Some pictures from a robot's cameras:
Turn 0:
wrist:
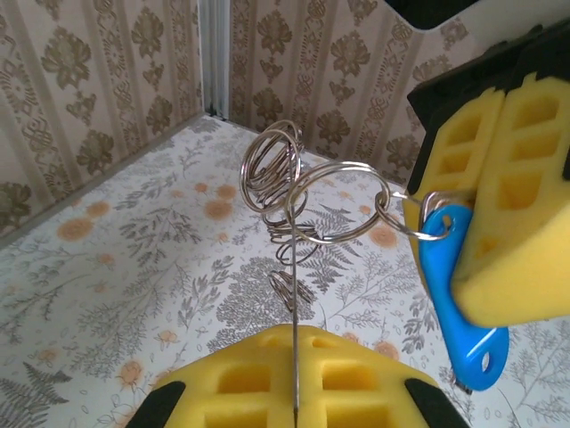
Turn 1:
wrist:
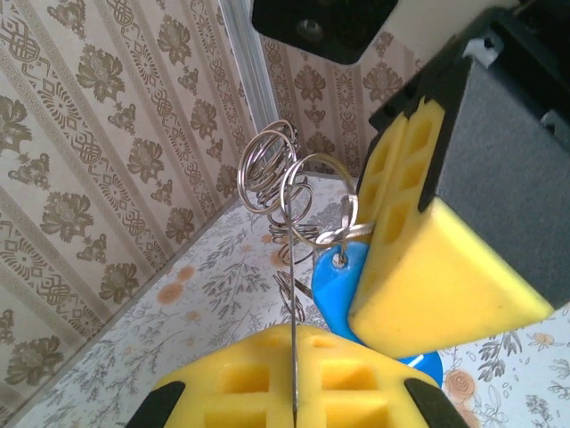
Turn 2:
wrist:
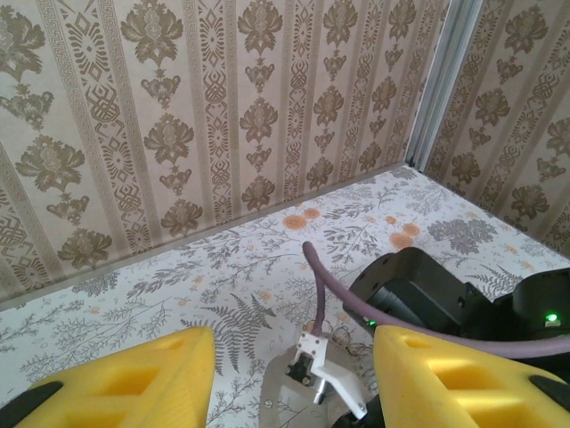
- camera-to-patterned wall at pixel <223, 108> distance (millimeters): 495
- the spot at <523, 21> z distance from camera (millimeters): 586
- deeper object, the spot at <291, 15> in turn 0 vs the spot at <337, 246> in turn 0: spot at <291, 15> in turn 0
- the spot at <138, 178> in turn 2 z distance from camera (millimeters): 479
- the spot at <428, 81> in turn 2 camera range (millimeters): 730
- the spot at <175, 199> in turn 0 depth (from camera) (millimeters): 499
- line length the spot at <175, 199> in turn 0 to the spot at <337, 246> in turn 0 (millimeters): 240
